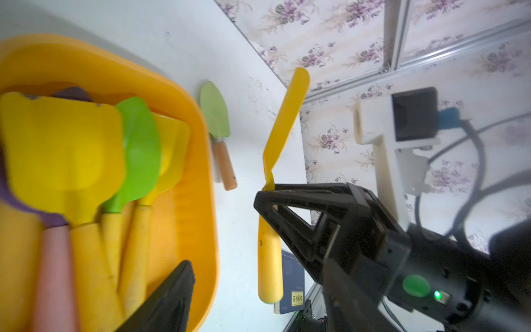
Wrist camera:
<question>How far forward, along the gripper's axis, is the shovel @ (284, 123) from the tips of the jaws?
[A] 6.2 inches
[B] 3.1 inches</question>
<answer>B</answer>
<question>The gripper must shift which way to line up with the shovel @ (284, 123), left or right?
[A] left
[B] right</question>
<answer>B</answer>
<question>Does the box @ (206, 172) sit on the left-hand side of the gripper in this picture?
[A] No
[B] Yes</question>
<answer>B</answer>
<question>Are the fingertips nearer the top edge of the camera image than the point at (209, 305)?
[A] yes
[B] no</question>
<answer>A</answer>
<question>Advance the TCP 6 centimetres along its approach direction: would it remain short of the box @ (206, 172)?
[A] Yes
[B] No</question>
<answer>A</answer>
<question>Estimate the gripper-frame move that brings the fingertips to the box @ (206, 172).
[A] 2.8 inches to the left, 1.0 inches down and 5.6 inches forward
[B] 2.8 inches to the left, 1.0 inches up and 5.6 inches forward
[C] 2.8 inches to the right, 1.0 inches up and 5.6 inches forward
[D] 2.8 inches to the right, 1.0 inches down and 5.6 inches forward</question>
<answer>A</answer>
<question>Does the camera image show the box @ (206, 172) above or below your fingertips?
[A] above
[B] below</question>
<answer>A</answer>
